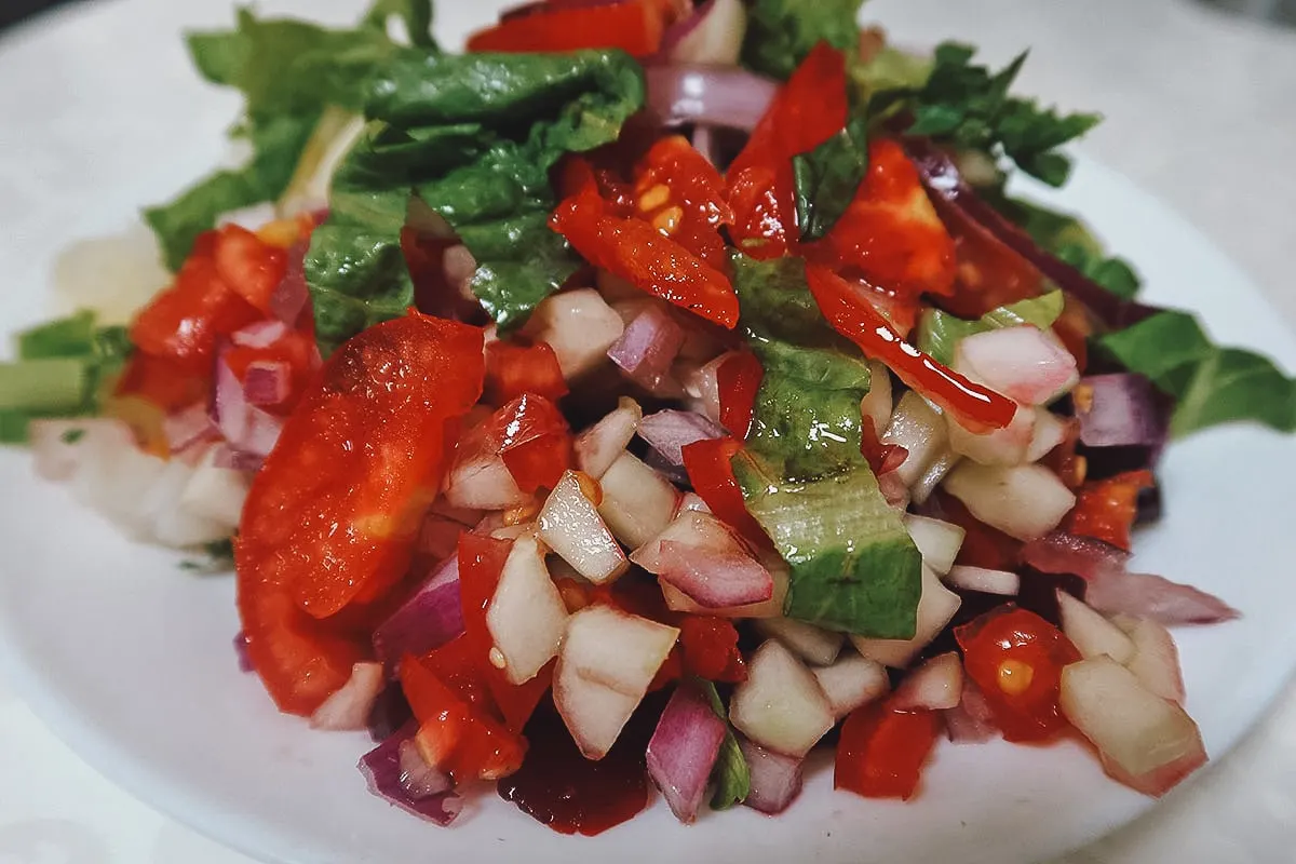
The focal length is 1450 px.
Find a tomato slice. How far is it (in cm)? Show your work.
Position in the image: (349, 496)
Edges: (267, 687), (427, 318)
Size in pixels = √((427 - 267)² + (687 - 318)²) = 402 px
Actual size ≈ 5.0 cm
Distance from the camera = focal length · actual size / size in pixels = 1450 · 5.0 / 402 = 18.0 cm
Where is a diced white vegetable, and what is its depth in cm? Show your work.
Position in the image: (605, 673)
Edges: (577, 745), (629, 616)
Size in pixels = √((629 - 577)² + (745 - 616)²) = 139 px
Actual size ≈ 1.6 cm
Distance from the camera = focal length · actual size / size in pixels = 1450 · 1.6 / 139 = 16.7 cm
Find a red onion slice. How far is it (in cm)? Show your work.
Position in the image: (686, 751)
Edges: (678, 819), (692, 686)
Size in pixels = √((692 - 678)² + (819 - 686)²) = 134 px
Actual size ≈ 1.5 cm
Distance from the camera = focal length · actual size / size in pixels = 1450 · 1.5 / 134 = 16.2 cm
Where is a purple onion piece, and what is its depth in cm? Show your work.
Position in the image: (422, 618)
Edges: (382, 662), (458, 557)
Size in pixels = √((458 - 382)² + (662 - 557)²) = 130 px
Actual size ≈ 1.6 cm
Distance from the camera = focal length · actual size / size in pixels = 1450 · 1.6 / 130 = 17.8 cm
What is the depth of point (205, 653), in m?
0.190
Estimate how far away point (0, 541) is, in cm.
19.7
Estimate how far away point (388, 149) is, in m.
0.197
